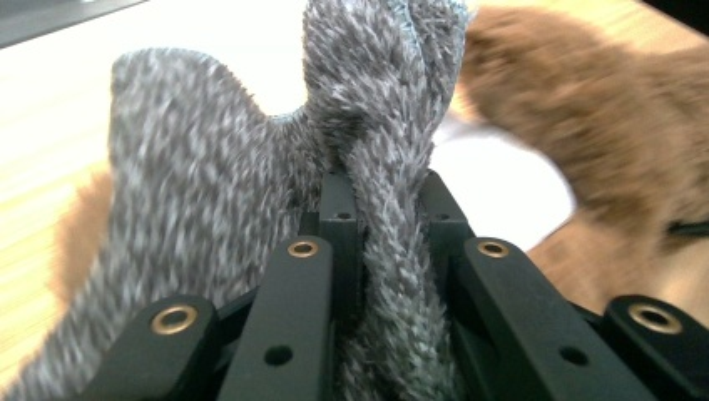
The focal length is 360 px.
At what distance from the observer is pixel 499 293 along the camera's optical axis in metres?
0.06

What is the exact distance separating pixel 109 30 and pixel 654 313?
0.42m

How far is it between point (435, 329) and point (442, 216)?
0.03 metres

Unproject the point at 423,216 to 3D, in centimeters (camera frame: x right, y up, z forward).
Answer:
(1.7, -0.4, 8.8)

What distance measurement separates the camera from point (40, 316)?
20.7cm

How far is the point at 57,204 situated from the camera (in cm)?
24.2

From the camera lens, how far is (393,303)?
0.263ft

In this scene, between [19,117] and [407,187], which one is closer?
[407,187]

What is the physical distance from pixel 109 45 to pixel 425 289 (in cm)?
36.9

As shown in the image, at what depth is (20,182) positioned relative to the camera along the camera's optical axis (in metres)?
0.25

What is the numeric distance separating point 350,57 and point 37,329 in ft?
0.78

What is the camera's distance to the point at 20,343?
0.20 m

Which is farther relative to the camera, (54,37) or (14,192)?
(54,37)

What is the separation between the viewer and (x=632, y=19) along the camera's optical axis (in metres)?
0.37

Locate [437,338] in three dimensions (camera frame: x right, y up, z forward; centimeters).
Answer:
(1.8, -3.0, 7.8)

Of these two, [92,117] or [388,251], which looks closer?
[388,251]

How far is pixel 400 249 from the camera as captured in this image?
82mm

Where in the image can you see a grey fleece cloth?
(201, 182)
